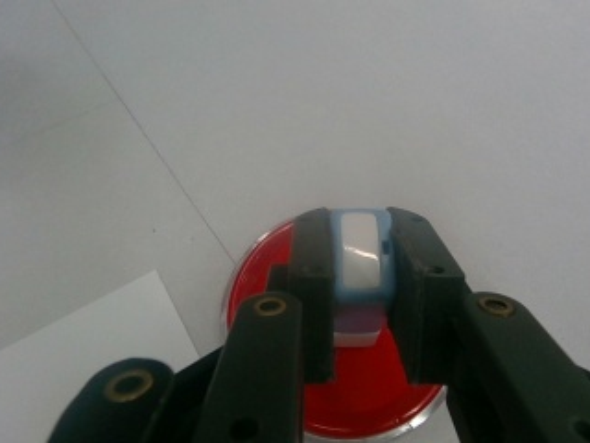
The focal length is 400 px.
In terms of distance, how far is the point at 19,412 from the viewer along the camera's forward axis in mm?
130

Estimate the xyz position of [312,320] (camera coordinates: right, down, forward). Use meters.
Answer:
(0.004, 0.019, 0.077)

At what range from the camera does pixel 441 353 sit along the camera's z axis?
0.245 feet

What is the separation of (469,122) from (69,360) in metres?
0.195

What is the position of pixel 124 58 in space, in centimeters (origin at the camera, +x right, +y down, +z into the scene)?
(-9.1, -8.8, 22.1)

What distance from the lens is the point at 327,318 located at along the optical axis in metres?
0.077

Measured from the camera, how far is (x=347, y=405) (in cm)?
11.5

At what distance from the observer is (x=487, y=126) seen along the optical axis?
190 mm

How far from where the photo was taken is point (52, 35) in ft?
0.758

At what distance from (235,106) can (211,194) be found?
0.177 ft

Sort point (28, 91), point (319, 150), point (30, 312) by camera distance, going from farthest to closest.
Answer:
point (28, 91), point (319, 150), point (30, 312)

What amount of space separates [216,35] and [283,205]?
123 mm

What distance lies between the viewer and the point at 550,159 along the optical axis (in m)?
0.178

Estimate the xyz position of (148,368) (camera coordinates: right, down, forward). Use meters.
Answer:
(-0.022, 0.022, 0.062)

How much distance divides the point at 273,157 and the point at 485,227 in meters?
0.096

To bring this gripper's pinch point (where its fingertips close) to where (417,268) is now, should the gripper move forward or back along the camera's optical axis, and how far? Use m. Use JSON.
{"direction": "back", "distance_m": 0.037}

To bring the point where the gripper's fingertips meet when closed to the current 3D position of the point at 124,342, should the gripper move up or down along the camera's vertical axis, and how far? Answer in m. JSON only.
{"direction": "down", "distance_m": 0.033}

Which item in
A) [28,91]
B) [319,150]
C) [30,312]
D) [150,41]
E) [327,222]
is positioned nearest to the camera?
[327,222]

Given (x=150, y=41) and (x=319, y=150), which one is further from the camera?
(x=150, y=41)

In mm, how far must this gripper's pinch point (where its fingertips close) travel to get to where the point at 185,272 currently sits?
72

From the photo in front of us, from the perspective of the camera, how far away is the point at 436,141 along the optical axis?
185mm

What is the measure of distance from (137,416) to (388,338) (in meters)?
0.076

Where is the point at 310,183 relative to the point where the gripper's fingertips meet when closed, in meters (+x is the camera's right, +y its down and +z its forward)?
(-0.009, -0.025, 0.063)

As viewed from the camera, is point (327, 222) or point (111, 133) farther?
point (111, 133)

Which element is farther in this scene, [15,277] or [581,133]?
[581,133]

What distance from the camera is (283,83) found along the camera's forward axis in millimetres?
208

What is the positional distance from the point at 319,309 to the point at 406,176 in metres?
0.114
